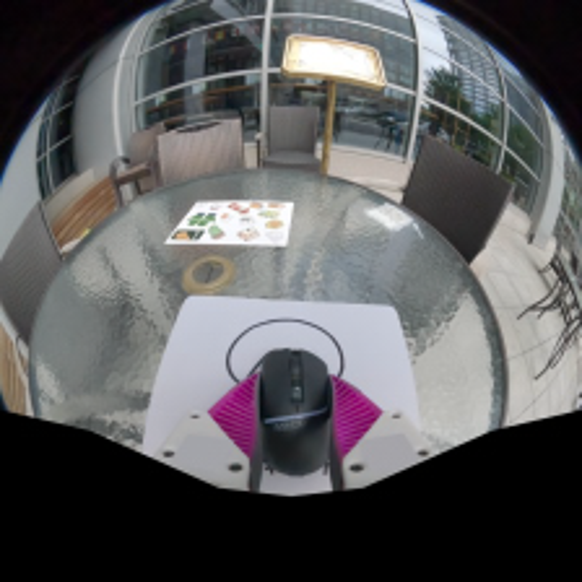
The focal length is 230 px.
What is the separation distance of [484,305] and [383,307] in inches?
8.04

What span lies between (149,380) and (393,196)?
291.0 cm

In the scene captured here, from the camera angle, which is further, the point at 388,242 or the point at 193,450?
the point at 388,242

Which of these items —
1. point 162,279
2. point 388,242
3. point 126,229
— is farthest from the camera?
point 126,229

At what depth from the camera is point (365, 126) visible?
2.066 m

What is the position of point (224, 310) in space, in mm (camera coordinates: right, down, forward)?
(-79, 24, 260)

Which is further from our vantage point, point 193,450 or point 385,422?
point 385,422

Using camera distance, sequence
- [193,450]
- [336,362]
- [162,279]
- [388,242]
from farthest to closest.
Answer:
[388,242] > [162,279] > [336,362] > [193,450]

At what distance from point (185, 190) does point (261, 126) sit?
7.334ft

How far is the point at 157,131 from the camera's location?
1.778m

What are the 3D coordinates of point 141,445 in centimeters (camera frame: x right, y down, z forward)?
(-14.8, 15.3, 14.1)

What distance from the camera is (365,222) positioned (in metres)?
0.410

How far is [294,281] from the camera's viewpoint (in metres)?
0.296

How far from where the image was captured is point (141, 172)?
5.762 ft

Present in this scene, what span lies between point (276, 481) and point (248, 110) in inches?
116.62

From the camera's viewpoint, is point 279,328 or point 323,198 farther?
point 323,198

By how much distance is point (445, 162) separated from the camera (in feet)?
2.353

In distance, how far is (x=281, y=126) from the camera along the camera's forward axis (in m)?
1.805

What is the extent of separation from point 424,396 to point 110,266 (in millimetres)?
513

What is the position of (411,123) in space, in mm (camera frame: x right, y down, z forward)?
(1420, -1970, 1815)

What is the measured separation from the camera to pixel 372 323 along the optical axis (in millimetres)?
252

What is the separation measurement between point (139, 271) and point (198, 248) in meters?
0.109

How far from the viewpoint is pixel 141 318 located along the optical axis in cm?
24.7
